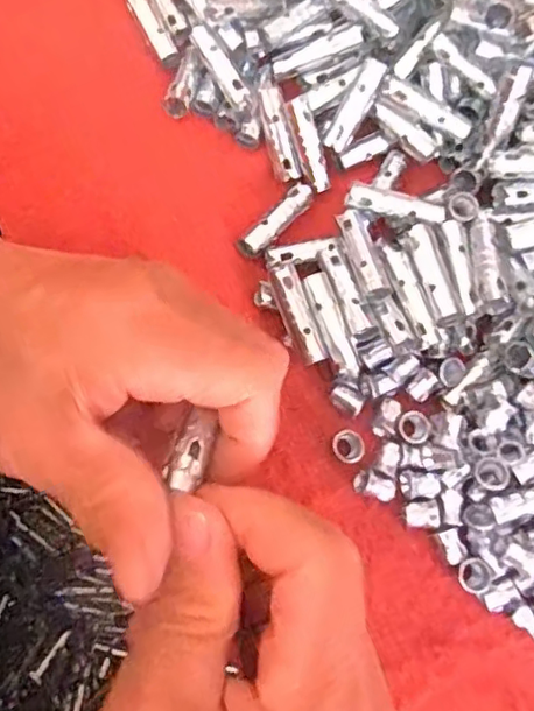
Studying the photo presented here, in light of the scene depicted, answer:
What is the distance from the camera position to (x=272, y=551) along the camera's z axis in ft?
0.59

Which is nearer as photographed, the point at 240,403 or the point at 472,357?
the point at 240,403

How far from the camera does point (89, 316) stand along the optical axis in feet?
0.58

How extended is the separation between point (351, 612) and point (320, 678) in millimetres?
17

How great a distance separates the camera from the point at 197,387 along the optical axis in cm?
18.6

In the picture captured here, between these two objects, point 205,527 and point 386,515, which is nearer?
point 205,527

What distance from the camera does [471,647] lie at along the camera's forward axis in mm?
260

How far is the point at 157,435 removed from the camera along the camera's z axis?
209mm

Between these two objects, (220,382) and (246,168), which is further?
(246,168)

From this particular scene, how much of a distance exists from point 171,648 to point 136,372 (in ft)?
0.23

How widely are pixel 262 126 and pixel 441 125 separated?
73 millimetres

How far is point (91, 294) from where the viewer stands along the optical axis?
0.587ft

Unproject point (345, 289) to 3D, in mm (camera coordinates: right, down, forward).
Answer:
(30, -28, 266)

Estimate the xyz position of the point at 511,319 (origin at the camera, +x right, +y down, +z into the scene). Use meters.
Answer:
(0.092, -0.016, 0.266)

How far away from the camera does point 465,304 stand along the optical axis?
0.27m

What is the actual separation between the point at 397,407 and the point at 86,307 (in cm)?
13.7

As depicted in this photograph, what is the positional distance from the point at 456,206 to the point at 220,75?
0.11m

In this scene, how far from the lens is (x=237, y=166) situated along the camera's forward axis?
283 mm

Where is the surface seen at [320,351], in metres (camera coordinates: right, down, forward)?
(0.019, -0.004, 0.257)

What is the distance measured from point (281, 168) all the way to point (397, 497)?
0.455 ft

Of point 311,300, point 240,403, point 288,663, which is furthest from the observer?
point 311,300

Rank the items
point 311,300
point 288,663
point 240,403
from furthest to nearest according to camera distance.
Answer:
point 311,300
point 240,403
point 288,663

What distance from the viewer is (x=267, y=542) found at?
0.597ft
